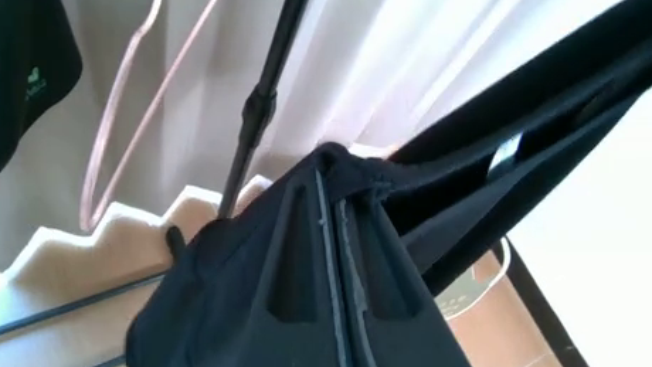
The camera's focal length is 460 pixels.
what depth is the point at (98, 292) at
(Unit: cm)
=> 114.5 centimeters.
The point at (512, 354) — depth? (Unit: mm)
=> 1444 millimeters.
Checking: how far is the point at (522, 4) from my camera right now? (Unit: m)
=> 1.139 meters.
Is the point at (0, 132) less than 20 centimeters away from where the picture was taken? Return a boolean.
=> False
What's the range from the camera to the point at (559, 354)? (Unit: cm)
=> 146.5 centimeters.
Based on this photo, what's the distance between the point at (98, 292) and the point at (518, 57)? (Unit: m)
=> 1.297 meters.
